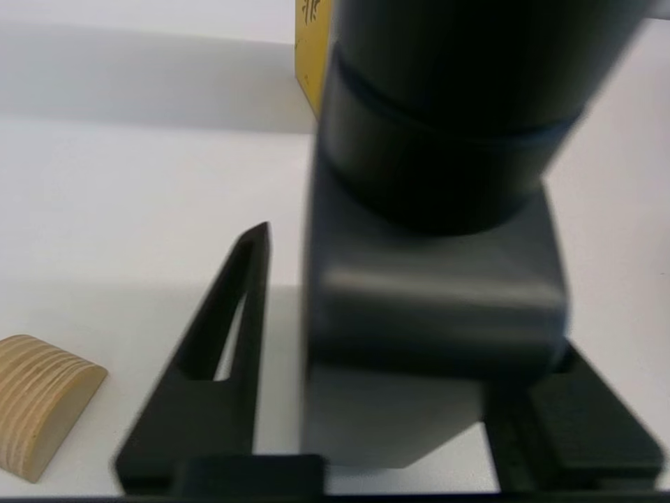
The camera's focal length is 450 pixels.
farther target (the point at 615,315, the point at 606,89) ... the point at 606,89
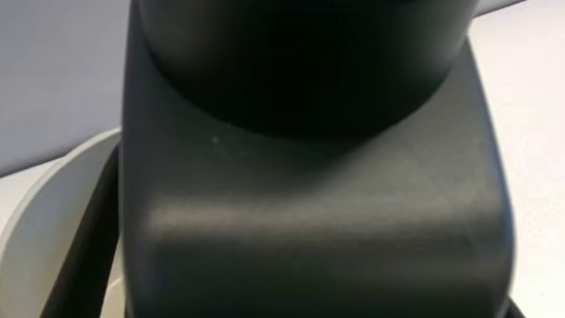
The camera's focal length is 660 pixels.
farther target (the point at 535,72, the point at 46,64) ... the point at 535,72
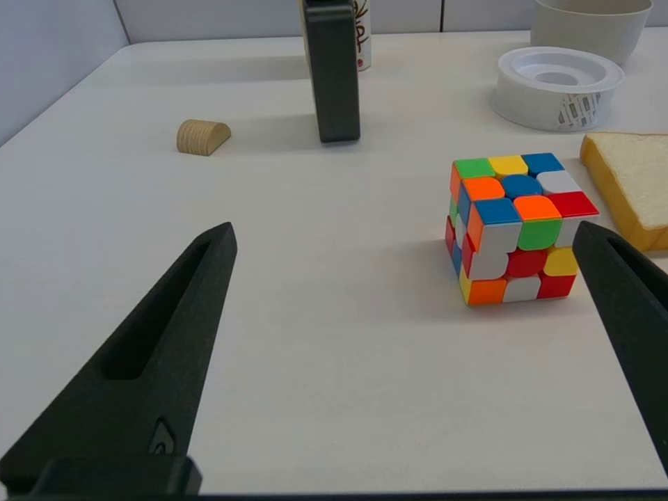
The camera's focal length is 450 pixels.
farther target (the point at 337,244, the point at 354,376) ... the point at 337,244
